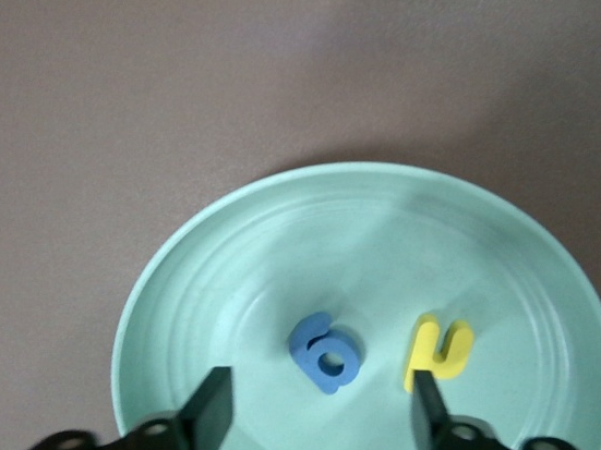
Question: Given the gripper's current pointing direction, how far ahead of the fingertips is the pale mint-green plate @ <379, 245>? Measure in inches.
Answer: 0.5

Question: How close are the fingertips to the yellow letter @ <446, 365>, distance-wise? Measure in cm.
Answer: 5.2

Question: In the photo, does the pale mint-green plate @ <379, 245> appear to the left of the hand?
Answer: No.

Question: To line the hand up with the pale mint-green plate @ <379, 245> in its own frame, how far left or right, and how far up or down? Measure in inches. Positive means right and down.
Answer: [0.9, -2.3]

